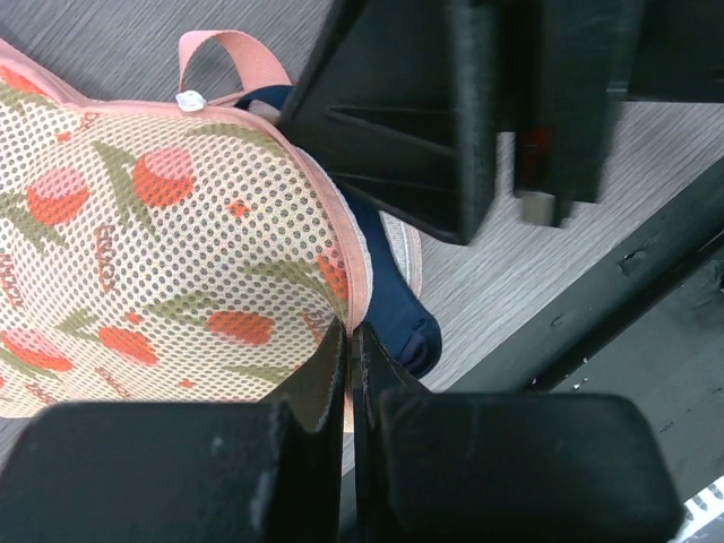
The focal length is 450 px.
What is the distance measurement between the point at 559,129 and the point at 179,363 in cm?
15.0

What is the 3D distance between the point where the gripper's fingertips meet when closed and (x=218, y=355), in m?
0.05

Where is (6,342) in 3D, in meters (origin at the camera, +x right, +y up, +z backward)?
(-0.148, -0.028, -0.182)

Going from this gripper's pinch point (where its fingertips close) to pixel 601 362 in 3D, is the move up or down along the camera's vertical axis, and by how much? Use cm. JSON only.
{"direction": "down", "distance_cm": 3.2}

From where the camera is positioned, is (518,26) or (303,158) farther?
(303,158)

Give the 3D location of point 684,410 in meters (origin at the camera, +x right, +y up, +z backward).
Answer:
(0.182, -0.077, -0.249)

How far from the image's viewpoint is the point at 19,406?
0.679ft

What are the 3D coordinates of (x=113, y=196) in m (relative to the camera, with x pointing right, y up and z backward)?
(-0.088, 0.027, -0.155)

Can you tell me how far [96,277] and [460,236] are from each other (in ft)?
0.43

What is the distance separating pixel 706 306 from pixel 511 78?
222 mm

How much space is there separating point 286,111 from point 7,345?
0.16 meters

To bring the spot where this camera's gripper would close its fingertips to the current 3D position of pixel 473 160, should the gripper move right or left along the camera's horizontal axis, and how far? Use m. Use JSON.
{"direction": "right", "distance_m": 0.026}

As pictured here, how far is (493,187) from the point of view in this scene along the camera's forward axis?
4.28 inches

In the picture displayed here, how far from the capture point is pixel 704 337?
243 mm

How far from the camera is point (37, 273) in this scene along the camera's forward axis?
0.548 feet

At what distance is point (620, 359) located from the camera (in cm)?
24.7

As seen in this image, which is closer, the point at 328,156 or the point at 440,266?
the point at 328,156

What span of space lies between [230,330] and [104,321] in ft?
0.16

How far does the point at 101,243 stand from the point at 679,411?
301mm

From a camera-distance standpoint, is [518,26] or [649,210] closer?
[518,26]

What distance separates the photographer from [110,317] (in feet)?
0.53

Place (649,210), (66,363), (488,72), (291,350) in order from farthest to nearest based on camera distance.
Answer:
(649,210), (66,363), (291,350), (488,72)

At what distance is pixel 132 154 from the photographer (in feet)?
0.52

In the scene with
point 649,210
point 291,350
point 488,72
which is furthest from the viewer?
point 649,210

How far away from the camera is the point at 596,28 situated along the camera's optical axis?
66 millimetres

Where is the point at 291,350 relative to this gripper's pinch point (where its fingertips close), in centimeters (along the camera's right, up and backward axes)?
(-2.2, -0.9, -1.0)

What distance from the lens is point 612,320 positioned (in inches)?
10.00
